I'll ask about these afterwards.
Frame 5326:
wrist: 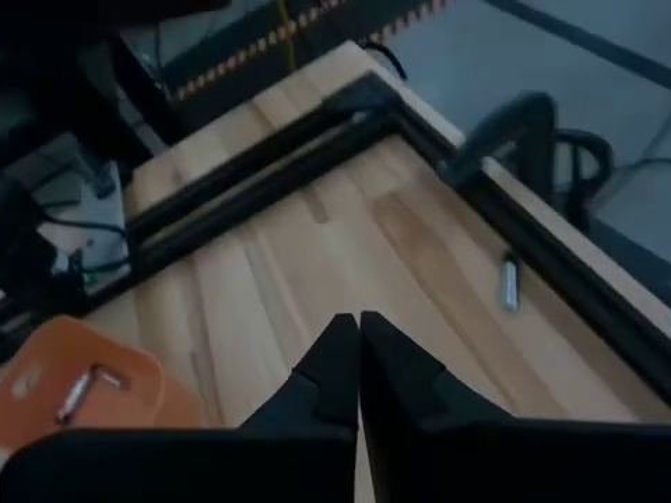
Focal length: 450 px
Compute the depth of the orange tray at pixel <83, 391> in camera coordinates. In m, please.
Approx. 0.365 metres
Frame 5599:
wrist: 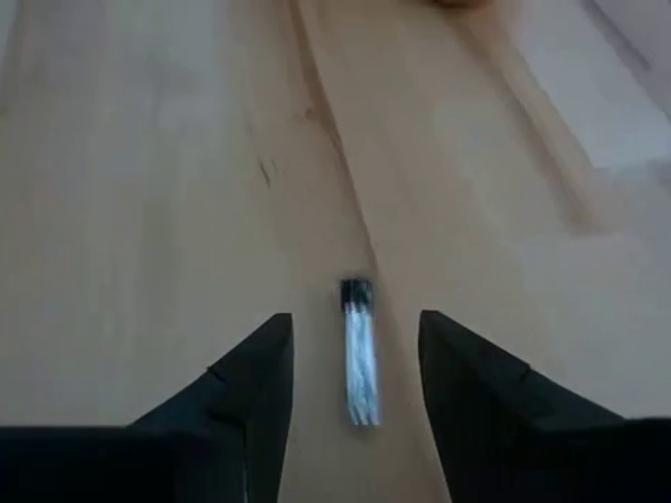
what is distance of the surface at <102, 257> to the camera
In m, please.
Approx. 0.145 metres
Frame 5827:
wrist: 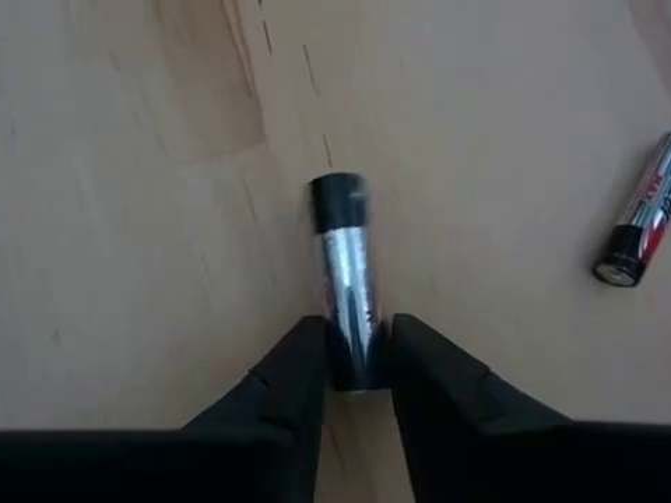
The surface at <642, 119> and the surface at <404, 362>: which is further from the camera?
The surface at <642, 119>
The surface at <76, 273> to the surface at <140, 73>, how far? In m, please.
Approx. 0.051 metres
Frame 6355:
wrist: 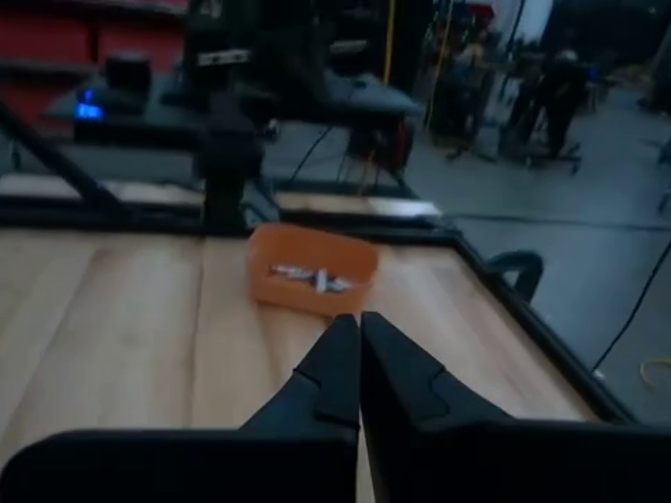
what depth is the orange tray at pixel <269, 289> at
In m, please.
Approx. 0.512 metres
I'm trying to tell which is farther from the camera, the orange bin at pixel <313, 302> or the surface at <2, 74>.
The surface at <2, 74>
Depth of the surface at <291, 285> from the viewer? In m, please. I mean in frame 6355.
Approx. 0.507 metres
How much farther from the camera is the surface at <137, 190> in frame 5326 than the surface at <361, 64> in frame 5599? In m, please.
0.324 metres
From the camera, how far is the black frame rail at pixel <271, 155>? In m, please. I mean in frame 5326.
Approx. 0.461 metres
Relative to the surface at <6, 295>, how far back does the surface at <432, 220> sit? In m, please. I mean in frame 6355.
Approx. 0.331 metres
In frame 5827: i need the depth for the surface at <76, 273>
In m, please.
Approx. 0.100 metres
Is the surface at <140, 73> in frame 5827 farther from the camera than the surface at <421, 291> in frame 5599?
No
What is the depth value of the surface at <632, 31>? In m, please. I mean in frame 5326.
Approx. 1.693 metres
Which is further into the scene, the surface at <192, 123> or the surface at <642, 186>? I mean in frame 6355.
The surface at <642, 186>
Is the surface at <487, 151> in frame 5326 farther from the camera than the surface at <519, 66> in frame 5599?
Yes
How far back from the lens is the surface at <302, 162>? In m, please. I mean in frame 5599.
Approx. 0.169 metres
